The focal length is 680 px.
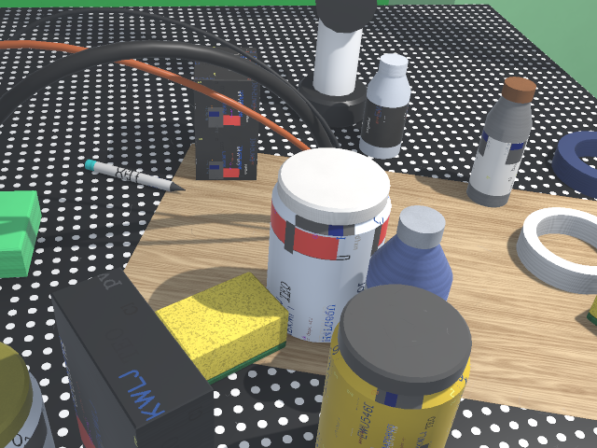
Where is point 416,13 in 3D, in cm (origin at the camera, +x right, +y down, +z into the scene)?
(20.0, -35.6, 114.7)

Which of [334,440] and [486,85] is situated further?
[486,85]

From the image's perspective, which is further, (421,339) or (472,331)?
(472,331)

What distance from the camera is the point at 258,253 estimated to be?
0.63 meters

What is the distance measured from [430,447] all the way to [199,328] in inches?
7.48

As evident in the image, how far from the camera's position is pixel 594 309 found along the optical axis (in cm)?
58.1

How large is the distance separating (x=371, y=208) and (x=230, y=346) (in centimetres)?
14.4

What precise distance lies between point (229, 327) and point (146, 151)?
31.8 centimetres

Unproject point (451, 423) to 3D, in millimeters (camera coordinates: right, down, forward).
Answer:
(89, 116, 396)

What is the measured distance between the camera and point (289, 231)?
0.49 m

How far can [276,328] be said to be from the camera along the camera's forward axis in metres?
0.52

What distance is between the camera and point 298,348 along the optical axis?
542 millimetres

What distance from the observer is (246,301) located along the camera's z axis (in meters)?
0.52

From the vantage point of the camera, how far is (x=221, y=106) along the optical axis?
664 millimetres

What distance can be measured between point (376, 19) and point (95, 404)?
921 millimetres

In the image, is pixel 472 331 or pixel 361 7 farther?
pixel 361 7

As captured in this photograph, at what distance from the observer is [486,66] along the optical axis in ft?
3.27
